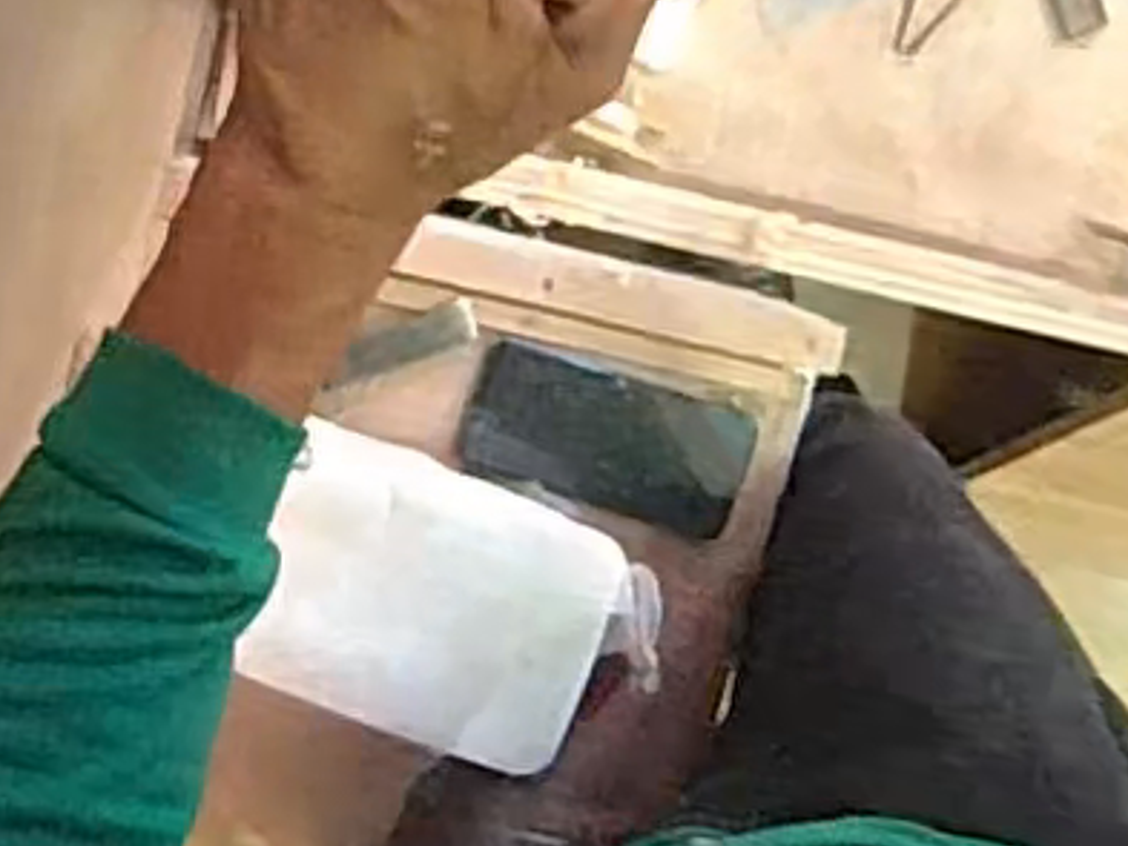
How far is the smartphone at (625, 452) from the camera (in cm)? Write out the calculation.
Edge pixels: (468, 398), (742, 484)
Real size across the line of sight ≈ 16.0 cm
Size in pixels = √((742 - 468)² + (484 - 398)²) = 287 px
Focal length ≈ 1620 px
Distance = focal length × real size / size in pixels = 1620 × 16.0 / 287 = 90.3 cm
